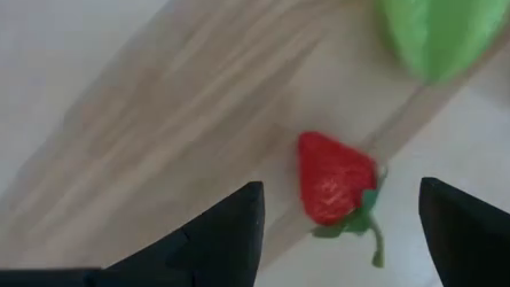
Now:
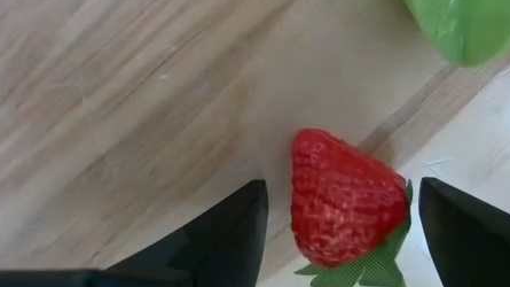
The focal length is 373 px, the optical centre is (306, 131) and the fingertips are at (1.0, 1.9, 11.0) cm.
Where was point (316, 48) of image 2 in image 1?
[331, 75]
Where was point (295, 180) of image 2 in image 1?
[302, 165]
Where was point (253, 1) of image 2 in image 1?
[292, 43]
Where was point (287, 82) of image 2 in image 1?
[312, 97]
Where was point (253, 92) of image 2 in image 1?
[291, 103]
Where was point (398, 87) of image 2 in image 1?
[386, 102]
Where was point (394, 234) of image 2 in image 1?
[367, 197]
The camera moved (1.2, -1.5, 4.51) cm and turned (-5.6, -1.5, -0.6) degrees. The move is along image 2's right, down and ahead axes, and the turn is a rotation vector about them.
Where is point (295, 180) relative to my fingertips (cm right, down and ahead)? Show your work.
In image 1: (302, 165)
Lens distortion: small
Corrected for the turn = (302, 165) rotated by (5.6, 1.5, 0.6) degrees = (312, 128)
Disparity in y = 128 − 180 = -52 px
Pixels from centre = 128 − 131 = -3 px
Depth = (focal length × move down − pixels from centre × move ahead) / disparity = (373 × (-1.5) − (-3) × 4.51) / (-52) = (-559.5 − (-13.53)) / (-52) = -545.97 / (-52) = 10.5 cm
Right of the camera = (x − centre x) × depth / focal length = (295 − 306) × 10.5 / 373 = -0.3 cm
Down from the camera = (y − centre y) × depth / focal length = (180 − 131) × 10.5 / 373 = 1.4 cm
Offset = (right, down, depth) − fingertips = (-0.3, 1.4, 10.5) − (1.0, 1.9, 11.0) = (-1.3, -0.5, -0.5) cm
Between the fingers? yes
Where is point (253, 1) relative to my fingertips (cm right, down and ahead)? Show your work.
In image 1: (292, 43)
Lens distortion: small
Corrected for the turn = (292, 43) rotated by (5.6, 1.5, 0.6) degrees = (303, 3)
Disparity in x = 303 − 253 = 50 px
Pixels from centre = 303 − 306 = -3 px
Depth = (focal length × move right − pixels from centre × move ahead) / disparity = (373 × 1.2 − (-3) × 4.51) / 50 = (447.6 − (-13.53)) / 50 = 461.13 / 50 = 9.2 cm
Right of the camera = (x − centre x) × depth / focal length = (253 − 306) × 9.2 / 373 = -1.3 cm
Down from the camera = (y − centre y) × depth / focal length = (1 − 131) × 9.2 / 373 = -3.2 cm
Offset = (right, down, depth) − fingertips = (-1.3, -3.2, 9.2) − (1.0, 1.9, 11.0) = (-2.3, -5.1, -1.8) cm
Between the fingers? no
